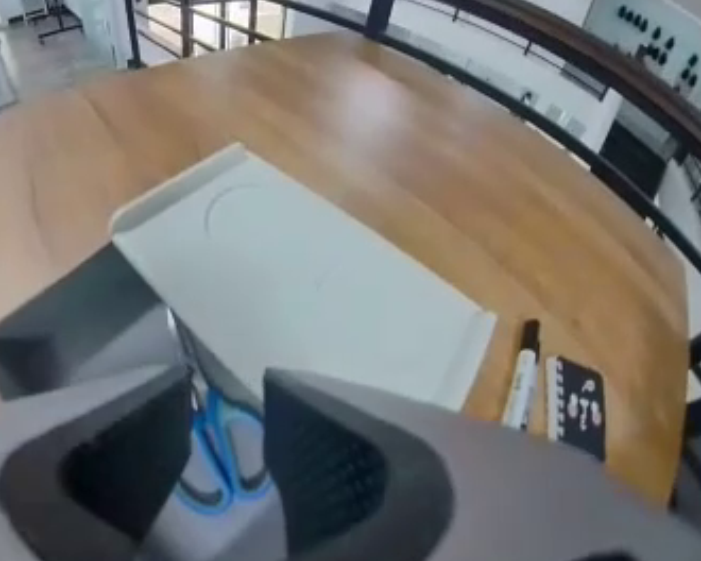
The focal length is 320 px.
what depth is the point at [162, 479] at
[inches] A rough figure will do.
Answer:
3 inches
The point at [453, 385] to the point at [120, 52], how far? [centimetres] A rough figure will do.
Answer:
266 centimetres
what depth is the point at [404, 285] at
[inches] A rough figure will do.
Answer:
9 inches
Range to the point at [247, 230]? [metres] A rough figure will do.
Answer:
0.21 metres
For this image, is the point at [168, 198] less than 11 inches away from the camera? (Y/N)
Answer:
Y
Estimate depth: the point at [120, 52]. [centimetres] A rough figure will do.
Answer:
149 centimetres
